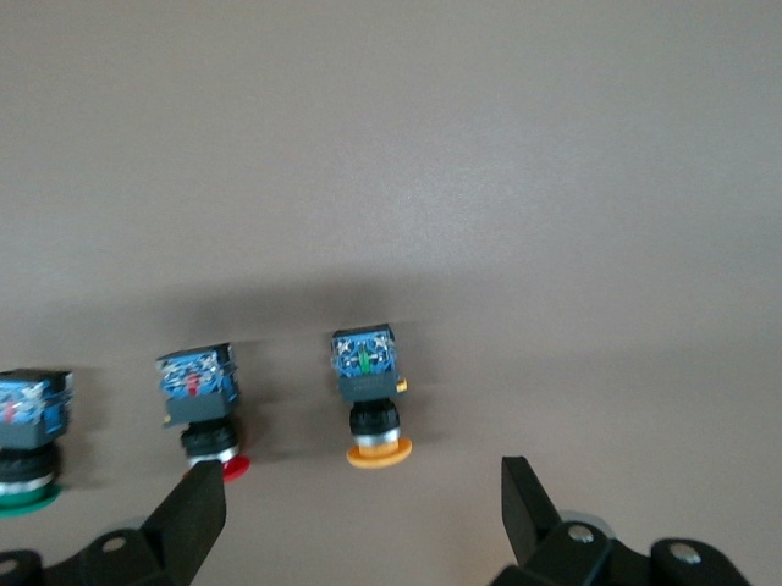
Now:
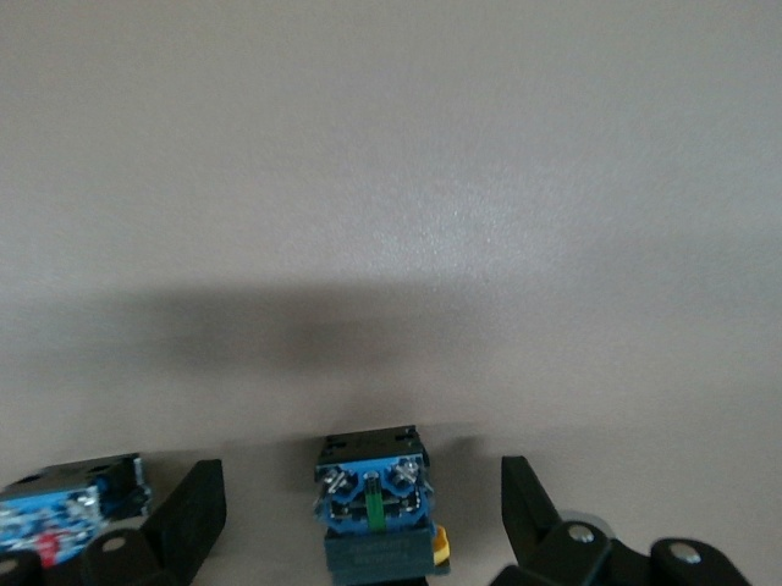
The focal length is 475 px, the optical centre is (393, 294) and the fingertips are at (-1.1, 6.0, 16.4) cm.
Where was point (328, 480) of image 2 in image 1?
[337, 346]
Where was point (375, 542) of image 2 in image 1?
[364, 378]
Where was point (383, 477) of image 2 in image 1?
[368, 345]
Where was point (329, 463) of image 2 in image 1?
[338, 337]
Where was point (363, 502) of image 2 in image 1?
[357, 357]
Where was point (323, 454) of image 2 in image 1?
[335, 334]
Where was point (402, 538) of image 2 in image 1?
[379, 376]
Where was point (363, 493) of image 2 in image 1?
[357, 353]
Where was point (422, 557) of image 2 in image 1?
[390, 387]
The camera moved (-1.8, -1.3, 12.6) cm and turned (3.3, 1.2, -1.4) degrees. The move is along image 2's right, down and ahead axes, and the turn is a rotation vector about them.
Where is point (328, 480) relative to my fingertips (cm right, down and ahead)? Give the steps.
Match in image 1: (337, 346)
Lens distortion: small
With the camera's turn undone = (337, 346) rotated by (-3.3, -1.2, 1.4) degrees = (325, 373)
Shift in y = 373 − 480 = -107 px
Pixels from centre = 373 − 294 = 79 px
Depth = (focal length × move down − pixels from centre × move ahead) ÷ shift = (475 × (-1.3) − 79 × 12.6) ÷ (-107) = (-617.5 − 995.4) ÷ (-107) = -1612.9 ÷ (-107) = 15.1 cm
Right of the camera = (x − centre x) × depth ÷ focal length = (328 − 393) × 15.1 ÷ 475 = -2.1 cm
Down from the camera = (y − centre y) × depth ÷ focal length = (480 − 294) × 15.1 ÷ 475 = 5.9 cm
Offset = (right, down, depth) − fingertips = (-2.1, 5.9, 15.1) − (-1.1, 6.0, 16.4) = (-1.0, -0.1, -1.3) cm
Between the fingers? yes
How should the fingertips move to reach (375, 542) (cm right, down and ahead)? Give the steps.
Match in image 1: (364, 378)
Lens distortion: small
With the camera's turn undone = (364, 378) rotated by (-3.3, -1.2, 1.4) degrees = (351, 406)
Shift in y = 406 − 542 = -136 px
Pixels from centre = 406 − 294 = 112 px
Depth = (focal length × move down − pixels from centre × move ahead) ÷ shift = (475 × (-1.3) − 112 × 12.6) ÷ (-136) = (-617.5 − 1411.2) ÷ (-136) = -2028.7 ÷ (-136) = 14.9 cm
Right of the camera = (x − centre x) × depth ÷ focal length = (375 − 393) × 14.9 ÷ 475 = -0.6 cm
Down from the camera = (y − centre y) × depth ÷ focal length = (542 − 294) × 14.9 ÷ 475 = 7.8 cm
Offset = (right, down, depth) − fingertips = (-0.6, 7.8, 14.9) − (-1.1, 6.0, 16.4) = (0.5, 1.8, -1.5) cm
Between the fingers? maybe
